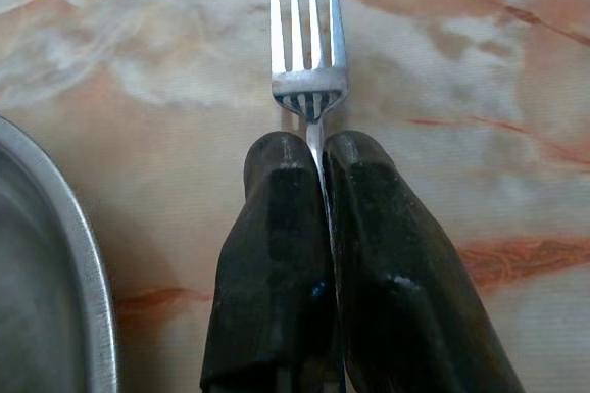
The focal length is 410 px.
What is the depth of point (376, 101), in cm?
13.2
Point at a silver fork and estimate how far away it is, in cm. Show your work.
Pixel: (307, 92)
Edges: (272, 82), (347, 74)
Apparent size = √((347 - 272)² + (82 - 74)²) = 75 px
True size ≈ 2.4 cm
Distance from the camera = focal length · true size / apparent size = 410 · 2.4 / 75 = 13.1 cm
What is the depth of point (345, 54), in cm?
13.5
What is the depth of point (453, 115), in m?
0.127
